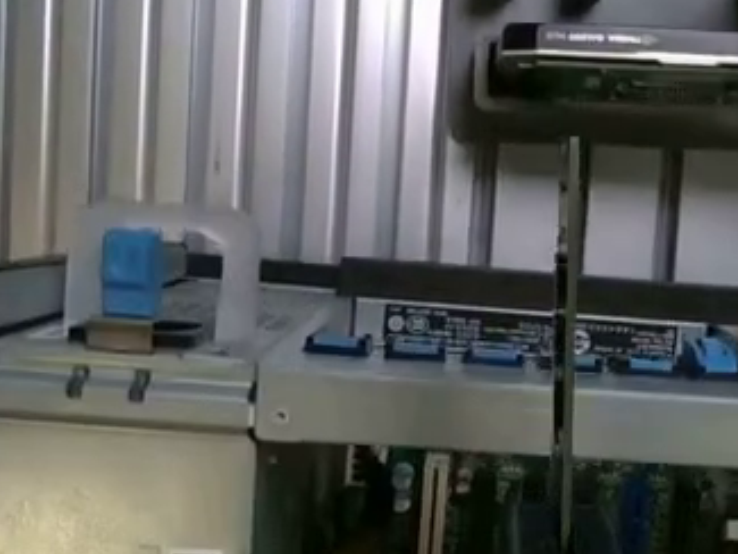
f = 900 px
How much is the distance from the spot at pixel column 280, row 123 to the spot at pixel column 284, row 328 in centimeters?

13.4 centimetres

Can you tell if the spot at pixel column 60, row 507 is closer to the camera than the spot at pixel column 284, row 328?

yes

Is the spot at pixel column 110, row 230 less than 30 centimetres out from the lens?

yes

